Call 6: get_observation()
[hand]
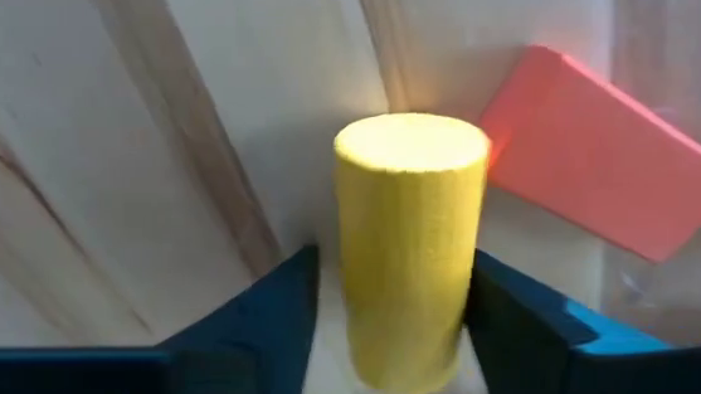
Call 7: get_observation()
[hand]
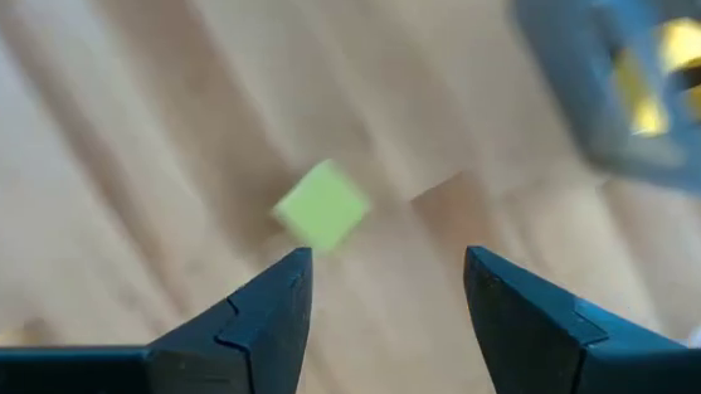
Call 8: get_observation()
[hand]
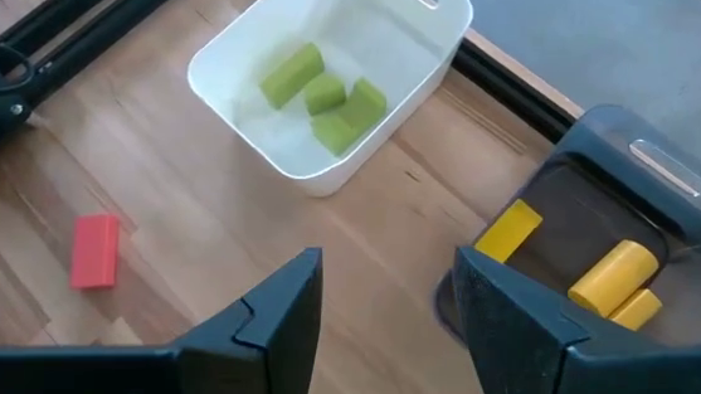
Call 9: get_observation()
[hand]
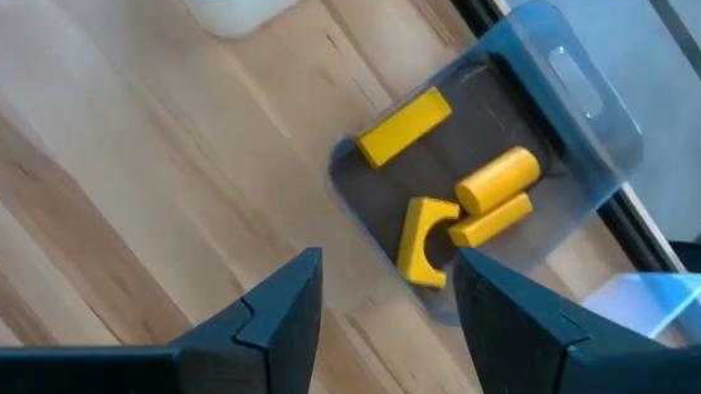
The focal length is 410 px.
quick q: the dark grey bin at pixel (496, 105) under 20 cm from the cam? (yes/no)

No.

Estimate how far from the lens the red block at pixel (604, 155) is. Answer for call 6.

Approximately 8.7 cm.

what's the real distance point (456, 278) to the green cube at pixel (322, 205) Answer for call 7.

Approximately 8.8 cm.

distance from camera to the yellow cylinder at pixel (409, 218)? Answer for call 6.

Approximately 7.2 cm.

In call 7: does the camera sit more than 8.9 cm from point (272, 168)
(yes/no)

Yes.

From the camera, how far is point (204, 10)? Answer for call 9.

Approximately 26.0 cm.

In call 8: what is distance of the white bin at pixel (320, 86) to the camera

Approximately 35.2 cm.

